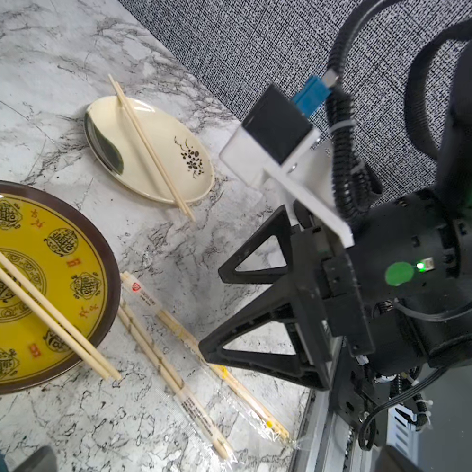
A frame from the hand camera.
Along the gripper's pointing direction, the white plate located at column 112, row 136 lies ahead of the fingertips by 31 centimeters.
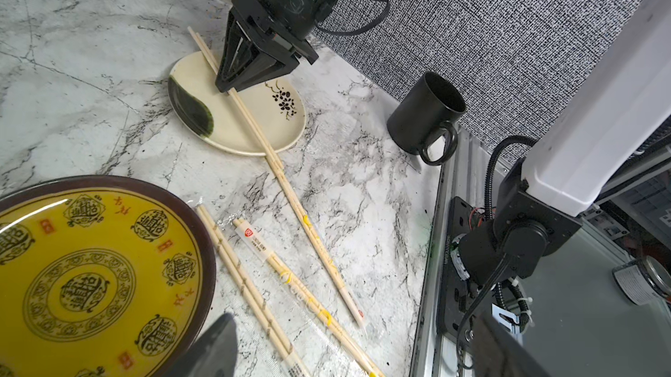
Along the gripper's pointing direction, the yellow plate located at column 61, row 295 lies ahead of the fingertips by 7 centimeters.
